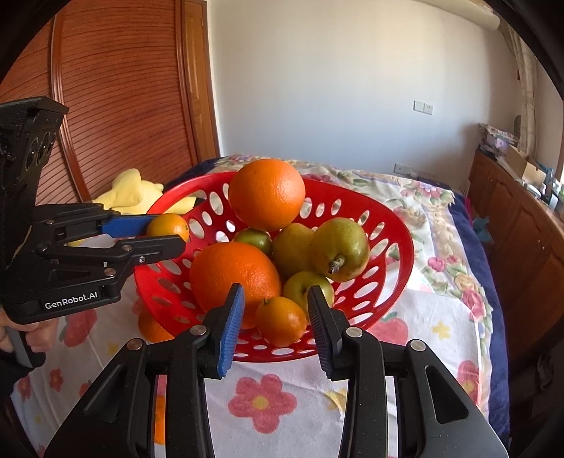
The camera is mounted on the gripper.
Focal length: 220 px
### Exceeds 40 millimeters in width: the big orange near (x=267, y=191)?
Yes.

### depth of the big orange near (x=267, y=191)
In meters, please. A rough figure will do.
About 0.21 meters.

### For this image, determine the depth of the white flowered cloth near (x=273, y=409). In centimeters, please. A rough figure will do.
About 14 centimeters.

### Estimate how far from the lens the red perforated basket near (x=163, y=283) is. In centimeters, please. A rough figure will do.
About 17 centimeters.

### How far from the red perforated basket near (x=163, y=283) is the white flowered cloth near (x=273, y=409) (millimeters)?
About 146 millimeters.

